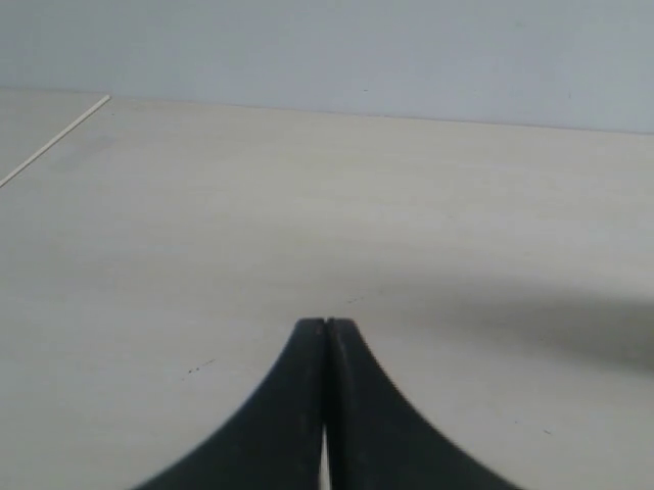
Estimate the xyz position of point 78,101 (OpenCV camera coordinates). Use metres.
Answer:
(-0.332, -0.163, 0.683)

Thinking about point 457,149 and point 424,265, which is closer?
point 424,265

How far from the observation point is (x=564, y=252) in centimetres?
44.0

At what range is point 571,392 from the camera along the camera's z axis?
319 mm

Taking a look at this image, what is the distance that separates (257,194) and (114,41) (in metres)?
0.32

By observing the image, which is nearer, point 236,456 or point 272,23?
point 236,456

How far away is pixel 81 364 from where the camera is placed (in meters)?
0.33

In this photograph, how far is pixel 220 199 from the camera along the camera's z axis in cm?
49.5

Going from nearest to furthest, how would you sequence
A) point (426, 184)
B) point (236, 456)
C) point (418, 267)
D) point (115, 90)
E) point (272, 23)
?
point (236, 456) → point (418, 267) → point (426, 184) → point (272, 23) → point (115, 90)

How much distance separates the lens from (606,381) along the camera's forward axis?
1.074ft

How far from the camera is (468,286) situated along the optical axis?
15.70 inches

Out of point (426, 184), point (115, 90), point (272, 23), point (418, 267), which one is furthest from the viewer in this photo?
point (115, 90)

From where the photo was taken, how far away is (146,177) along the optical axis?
526mm

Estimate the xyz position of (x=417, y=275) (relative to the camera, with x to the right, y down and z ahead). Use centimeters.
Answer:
(7.5, 4.3, 40.9)

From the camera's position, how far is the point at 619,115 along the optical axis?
63.7 cm

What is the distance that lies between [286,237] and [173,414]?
18.7 centimetres

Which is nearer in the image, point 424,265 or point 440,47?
point 424,265

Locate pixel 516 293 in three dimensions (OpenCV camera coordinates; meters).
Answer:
(0.149, 0.055, 0.394)

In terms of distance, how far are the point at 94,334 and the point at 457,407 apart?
0.809ft

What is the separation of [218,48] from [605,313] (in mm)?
520

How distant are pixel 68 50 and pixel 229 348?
1.722 ft

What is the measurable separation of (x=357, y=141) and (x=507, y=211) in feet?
0.66

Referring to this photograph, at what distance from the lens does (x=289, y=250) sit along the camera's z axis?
0.43 meters
